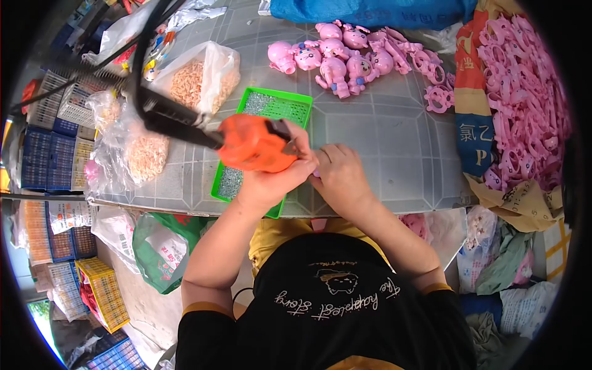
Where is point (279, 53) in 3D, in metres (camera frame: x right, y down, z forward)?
(-0.020, -0.287, 0.357)

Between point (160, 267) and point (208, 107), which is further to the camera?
point (160, 267)

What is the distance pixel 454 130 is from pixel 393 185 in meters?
0.249

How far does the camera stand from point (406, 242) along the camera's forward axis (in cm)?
26.7

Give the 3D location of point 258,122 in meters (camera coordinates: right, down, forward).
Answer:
(-0.019, -0.036, 0.114)

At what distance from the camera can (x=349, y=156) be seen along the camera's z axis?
11.42 inches

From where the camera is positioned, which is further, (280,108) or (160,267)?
(160,267)

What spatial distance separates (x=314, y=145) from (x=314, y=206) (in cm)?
12.3

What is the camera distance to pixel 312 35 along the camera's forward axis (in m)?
0.396

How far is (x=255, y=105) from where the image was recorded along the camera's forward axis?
14.89 inches

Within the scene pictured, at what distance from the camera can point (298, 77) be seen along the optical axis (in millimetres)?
391

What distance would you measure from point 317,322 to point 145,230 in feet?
2.442

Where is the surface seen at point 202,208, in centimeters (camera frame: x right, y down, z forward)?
(-19.7, 6.4, 39.4)

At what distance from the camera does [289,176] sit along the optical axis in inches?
7.24

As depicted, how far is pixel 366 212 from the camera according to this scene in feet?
0.912

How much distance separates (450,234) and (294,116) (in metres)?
0.764

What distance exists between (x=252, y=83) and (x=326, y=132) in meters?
0.212

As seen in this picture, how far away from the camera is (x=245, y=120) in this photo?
0.110 meters

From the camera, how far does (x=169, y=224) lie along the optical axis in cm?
56.7

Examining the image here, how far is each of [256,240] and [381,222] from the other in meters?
0.347
